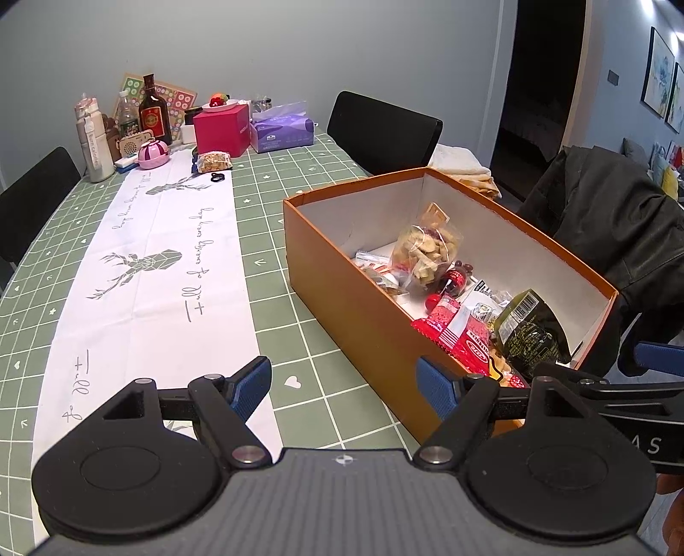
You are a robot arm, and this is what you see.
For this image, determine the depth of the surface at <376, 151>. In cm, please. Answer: It's 75.2cm away.
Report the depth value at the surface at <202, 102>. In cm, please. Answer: It's 83.4cm away.
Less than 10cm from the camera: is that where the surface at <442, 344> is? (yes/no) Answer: no
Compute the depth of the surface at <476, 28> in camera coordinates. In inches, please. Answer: Approximately 34.8in.
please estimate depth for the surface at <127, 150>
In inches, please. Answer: 29.5in.
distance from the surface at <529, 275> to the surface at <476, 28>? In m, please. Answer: ~1.206m
